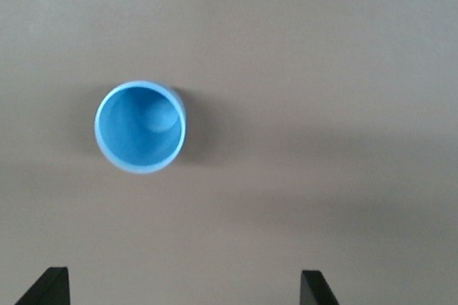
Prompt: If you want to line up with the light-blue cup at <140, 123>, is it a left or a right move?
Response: left

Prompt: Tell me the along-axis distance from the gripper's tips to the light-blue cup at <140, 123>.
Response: ~28.7 cm

